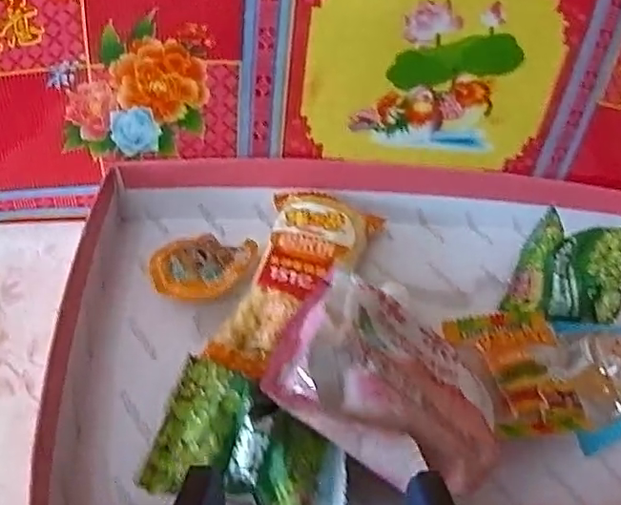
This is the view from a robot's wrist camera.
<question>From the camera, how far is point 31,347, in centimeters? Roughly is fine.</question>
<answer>approx. 22 centimeters</answer>
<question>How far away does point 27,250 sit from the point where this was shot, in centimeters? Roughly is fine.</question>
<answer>approx. 26 centimeters</answer>
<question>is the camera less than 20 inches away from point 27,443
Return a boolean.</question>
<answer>true</answer>
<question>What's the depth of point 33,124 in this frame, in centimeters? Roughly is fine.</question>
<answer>approx. 24 centimeters</answer>
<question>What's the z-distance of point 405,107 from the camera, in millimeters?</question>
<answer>approx. 256 millimeters</answer>
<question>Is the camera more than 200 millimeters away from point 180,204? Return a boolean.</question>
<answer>true</answer>
